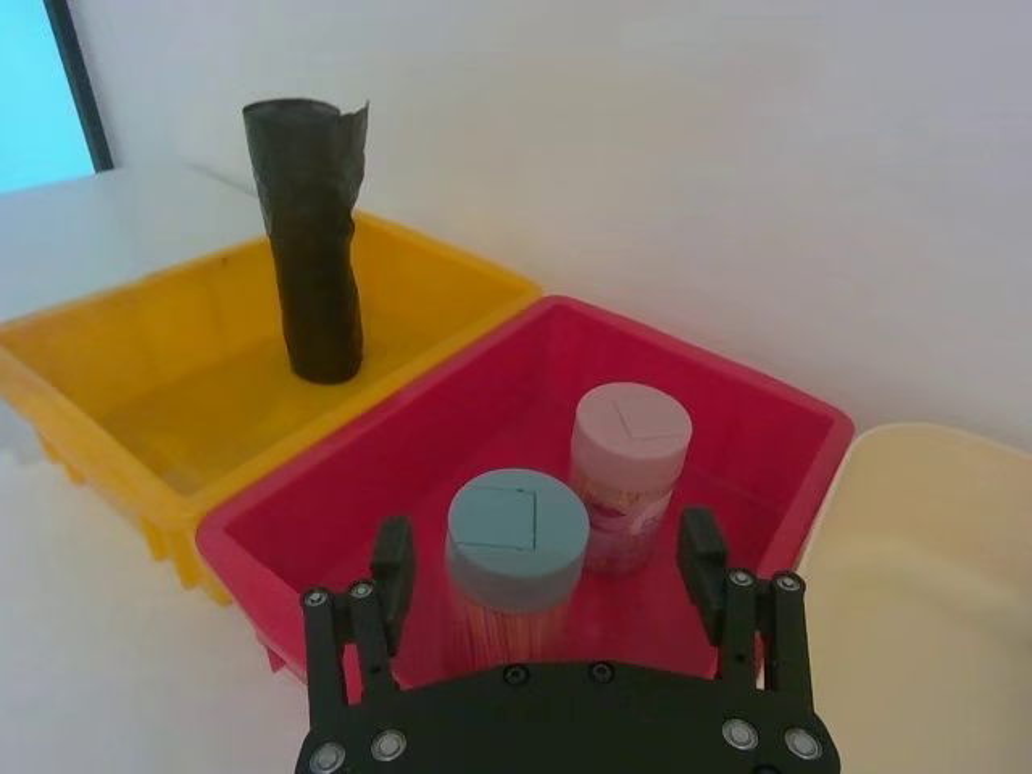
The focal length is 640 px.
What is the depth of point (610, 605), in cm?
29.3
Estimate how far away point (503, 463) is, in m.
0.360
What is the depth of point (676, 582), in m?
0.306
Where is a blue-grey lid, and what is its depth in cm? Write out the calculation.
Location: (518, 523)
Edge pixels: (511, 612), (523, 469)
Size in pixels = √((523 - 511)² + (612 - 469)²) = 144 px
Physical size ≈ 5.2 cm
Depth = focal length × physical size / size in pixels = 640 × 5.2 / 144 = 23.1 cm
